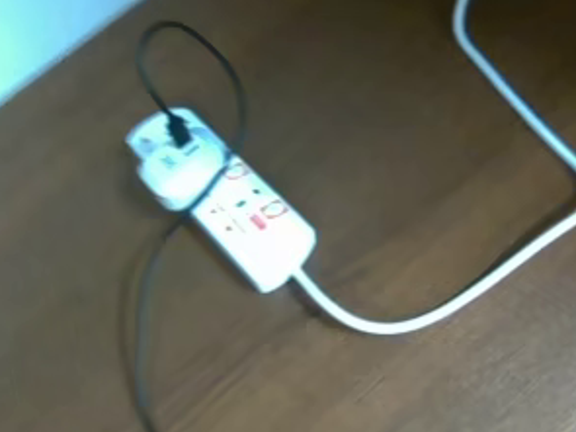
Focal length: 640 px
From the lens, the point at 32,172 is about 0.612 m away.
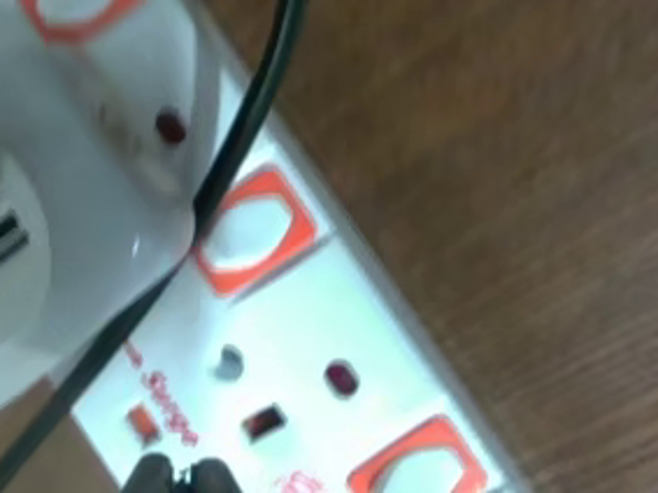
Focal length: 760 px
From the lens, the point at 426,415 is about 0.141 m away.
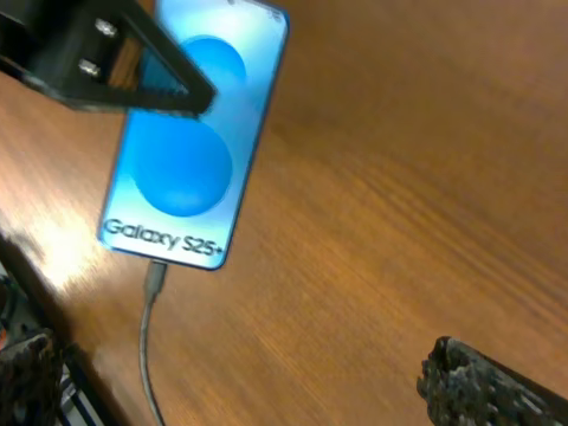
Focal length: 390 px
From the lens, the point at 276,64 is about 0.223 m away.
